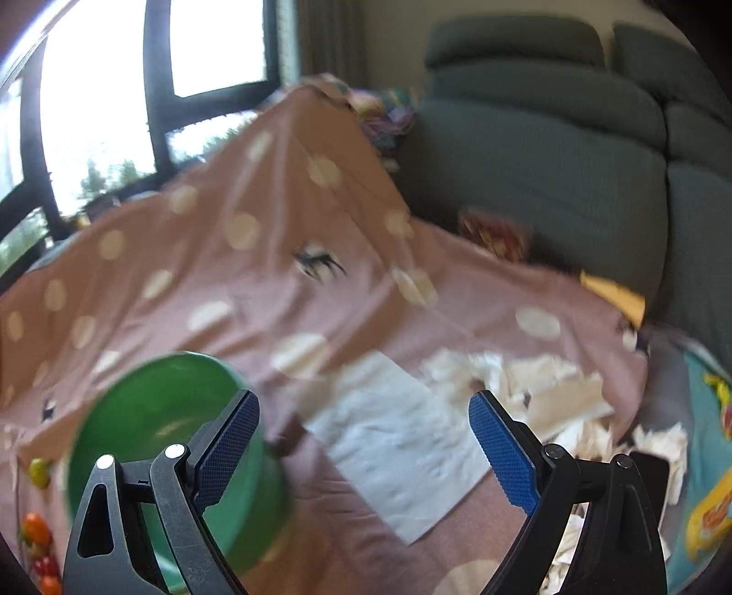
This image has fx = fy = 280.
Need to know the nearer one: the surface at 224,390 or the surface at 560,111.
surface at 224,390
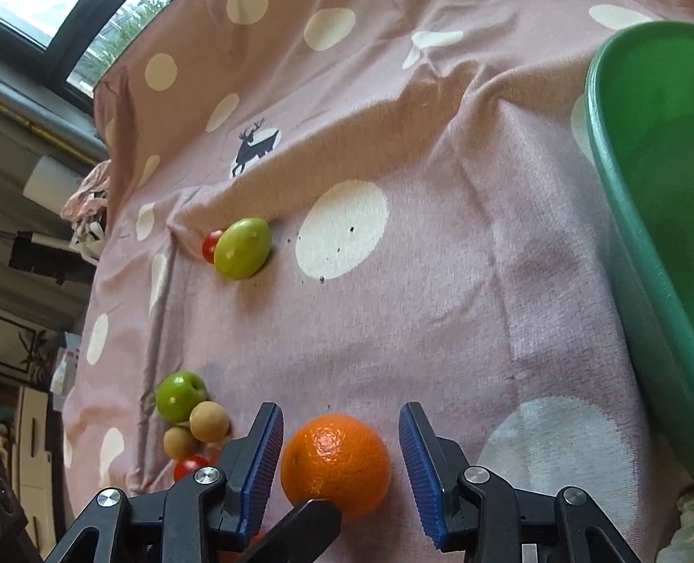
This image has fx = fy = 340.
Need to know the nearer one: the surface at 236,508 or the surface at 98,222.
surface at 236,508
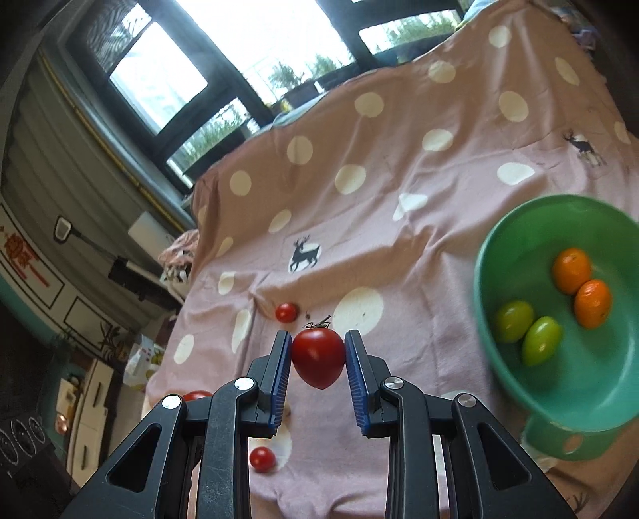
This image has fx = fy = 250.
Need to know the nearer one: the surface at 210,257 or the surface at 337,222.
surface at 337,222
